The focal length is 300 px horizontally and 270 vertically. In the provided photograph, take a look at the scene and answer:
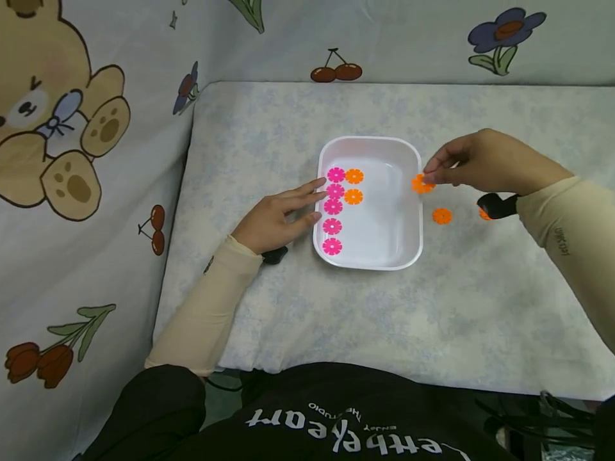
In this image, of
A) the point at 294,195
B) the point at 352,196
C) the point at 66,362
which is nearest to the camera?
the point at 66,362

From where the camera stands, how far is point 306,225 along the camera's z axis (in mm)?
446

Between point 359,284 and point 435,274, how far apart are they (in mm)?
124

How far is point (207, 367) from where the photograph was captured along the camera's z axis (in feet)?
1.39

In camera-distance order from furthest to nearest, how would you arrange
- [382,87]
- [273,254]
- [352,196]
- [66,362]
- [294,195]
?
[382,87] > [352,196] > [273,254] > [294,195] > [66,362]

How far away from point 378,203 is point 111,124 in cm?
41.0

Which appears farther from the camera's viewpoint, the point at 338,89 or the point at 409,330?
the point at 338,89

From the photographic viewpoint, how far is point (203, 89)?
612mm

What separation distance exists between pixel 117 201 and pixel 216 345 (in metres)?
0.26

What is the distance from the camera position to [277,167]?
0.56 metres

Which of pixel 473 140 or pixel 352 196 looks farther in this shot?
pixel 352 196

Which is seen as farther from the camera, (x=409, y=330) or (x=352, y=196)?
(x=352, y=196)

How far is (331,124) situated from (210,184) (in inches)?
10.56

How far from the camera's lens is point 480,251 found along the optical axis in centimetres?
51.2

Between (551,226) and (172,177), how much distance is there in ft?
1.89

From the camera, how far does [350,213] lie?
21.01 inches

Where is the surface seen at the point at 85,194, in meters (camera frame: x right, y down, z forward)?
(-0.237, -0.043, 0.307)

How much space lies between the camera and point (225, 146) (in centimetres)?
57.8

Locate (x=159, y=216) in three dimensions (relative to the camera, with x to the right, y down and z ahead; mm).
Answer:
(-266, -27, 524)

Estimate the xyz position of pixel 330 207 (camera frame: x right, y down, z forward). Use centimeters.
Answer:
(4.1, -4.5, 53.7)

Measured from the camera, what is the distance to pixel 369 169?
557 mm

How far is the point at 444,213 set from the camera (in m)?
0.54

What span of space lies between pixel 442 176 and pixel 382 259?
17.3 centimetres
